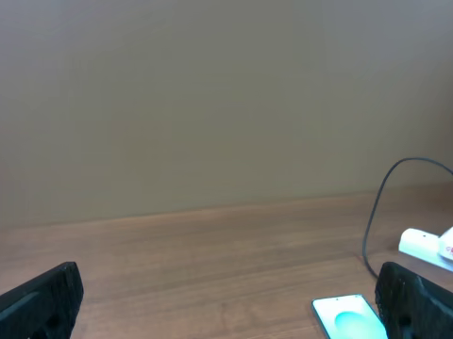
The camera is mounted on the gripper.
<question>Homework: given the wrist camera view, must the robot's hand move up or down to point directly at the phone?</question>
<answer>down</answer>
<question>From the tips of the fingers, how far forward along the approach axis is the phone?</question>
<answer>17.4 cm</answer>
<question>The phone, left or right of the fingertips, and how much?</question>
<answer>13.7 cm right</answer>
